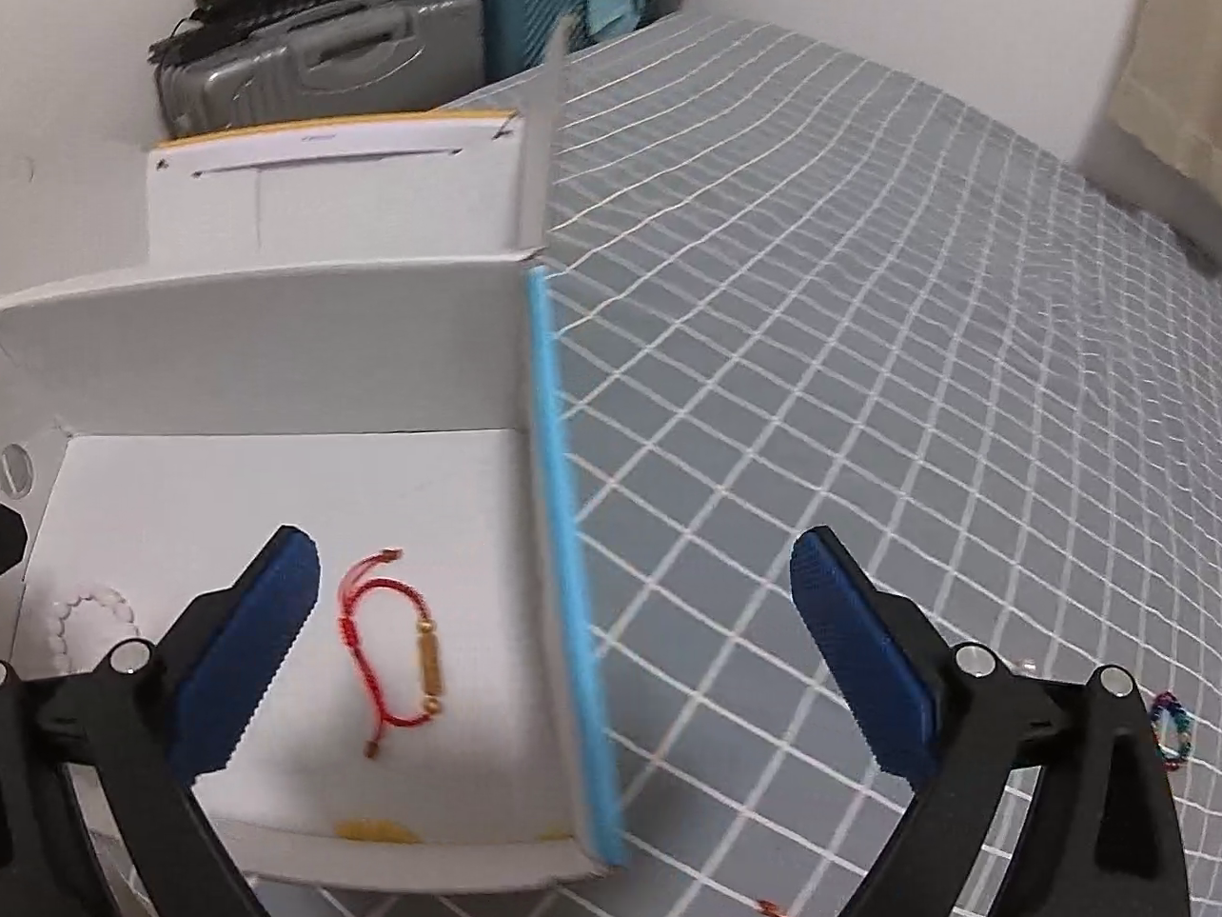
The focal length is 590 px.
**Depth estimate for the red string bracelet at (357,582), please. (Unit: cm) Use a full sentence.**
Relative to the camera, the red string bracelet at (357,582) sits at a depth of 26.7 cm.

